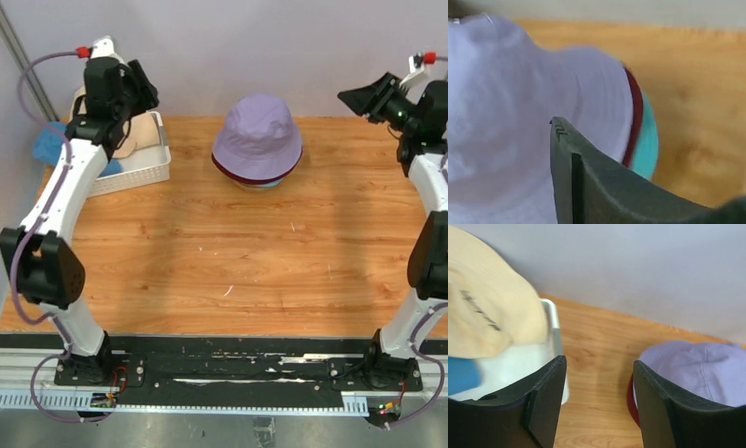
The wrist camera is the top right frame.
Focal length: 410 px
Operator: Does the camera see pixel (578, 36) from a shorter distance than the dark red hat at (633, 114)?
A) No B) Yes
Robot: A)
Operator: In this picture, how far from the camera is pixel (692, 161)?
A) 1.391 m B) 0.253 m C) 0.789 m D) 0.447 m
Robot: D)
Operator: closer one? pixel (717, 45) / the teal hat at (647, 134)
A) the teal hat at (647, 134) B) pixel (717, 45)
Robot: A)
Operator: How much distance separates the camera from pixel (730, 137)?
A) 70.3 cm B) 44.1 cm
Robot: B)
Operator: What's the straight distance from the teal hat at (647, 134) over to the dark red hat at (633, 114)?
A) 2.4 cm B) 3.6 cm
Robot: A)
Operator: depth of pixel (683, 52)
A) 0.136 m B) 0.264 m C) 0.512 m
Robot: C)
